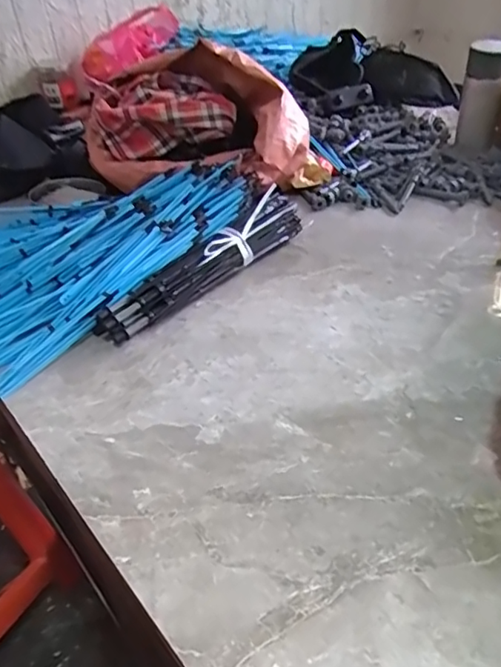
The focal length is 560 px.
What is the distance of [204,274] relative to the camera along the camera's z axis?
757 mm

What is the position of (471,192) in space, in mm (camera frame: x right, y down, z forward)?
(372, -237, 962)

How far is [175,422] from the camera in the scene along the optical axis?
567mm

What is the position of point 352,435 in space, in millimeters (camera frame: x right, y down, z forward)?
(99, 99, 543)

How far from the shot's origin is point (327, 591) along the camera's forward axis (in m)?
0.417

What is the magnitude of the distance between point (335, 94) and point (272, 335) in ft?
2.693

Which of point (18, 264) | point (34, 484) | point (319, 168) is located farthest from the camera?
point (34, 484)

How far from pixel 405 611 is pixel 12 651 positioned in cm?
110.5

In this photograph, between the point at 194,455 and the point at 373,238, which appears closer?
the point at 194,455

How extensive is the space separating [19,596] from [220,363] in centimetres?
82.2

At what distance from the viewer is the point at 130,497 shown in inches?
19.46

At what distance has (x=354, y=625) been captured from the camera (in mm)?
396

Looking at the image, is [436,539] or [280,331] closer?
[436,539]

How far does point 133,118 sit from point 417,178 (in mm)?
513

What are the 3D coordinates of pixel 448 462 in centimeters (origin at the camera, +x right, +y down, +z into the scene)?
(18.0, 11.7, 50.8)

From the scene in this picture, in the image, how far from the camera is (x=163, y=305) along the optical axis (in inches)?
27.88

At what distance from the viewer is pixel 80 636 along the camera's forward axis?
45.87 inches

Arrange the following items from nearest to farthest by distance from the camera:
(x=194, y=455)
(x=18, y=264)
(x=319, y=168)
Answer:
1. (x=194, y=455)
2. (x=18, y=264)
3. (x=319, y=168)

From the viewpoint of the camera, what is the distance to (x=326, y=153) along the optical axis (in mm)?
1103

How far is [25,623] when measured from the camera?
3.976 ft

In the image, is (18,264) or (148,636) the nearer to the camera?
(18,264)

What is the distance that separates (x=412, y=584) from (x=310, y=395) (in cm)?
21.9

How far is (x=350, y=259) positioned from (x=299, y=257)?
3.10 inches
